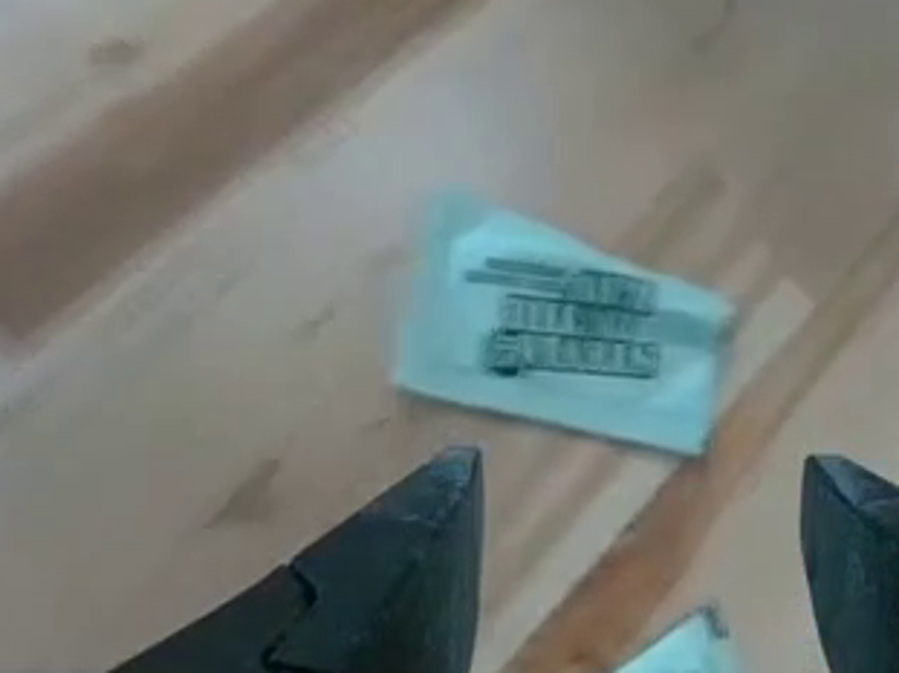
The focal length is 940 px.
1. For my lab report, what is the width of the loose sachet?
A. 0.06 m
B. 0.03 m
B. 0.03 m
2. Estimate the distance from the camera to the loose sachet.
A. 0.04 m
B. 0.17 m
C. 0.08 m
B. 0.17 m
